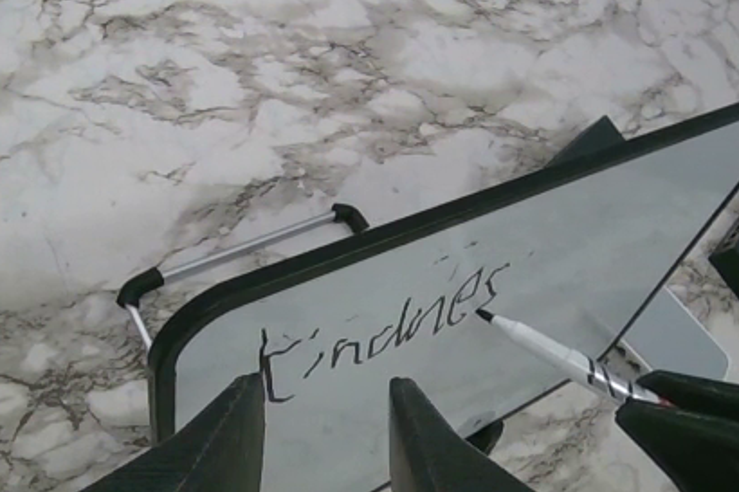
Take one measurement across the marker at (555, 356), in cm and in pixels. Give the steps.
Real size: about 6.3 cm
Edge pixels: (487, 322), (645, 401)
Size in pixels = sqrt((645 - 487)^2 + (401 - 322)^2) = 177 px
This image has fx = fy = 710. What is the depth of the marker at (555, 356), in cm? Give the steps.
Depth = focal length * real size / size in pixels = 710 * 6.3 / 177 = 25.3 cm
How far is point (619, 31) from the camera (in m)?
0.62
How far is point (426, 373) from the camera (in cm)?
27.2
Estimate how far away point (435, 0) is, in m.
0.53
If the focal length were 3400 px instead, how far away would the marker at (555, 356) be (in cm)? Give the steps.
Depth = focal length * real size / size in pixels = 3400 * 6.3 / 177 = 121.0 cm
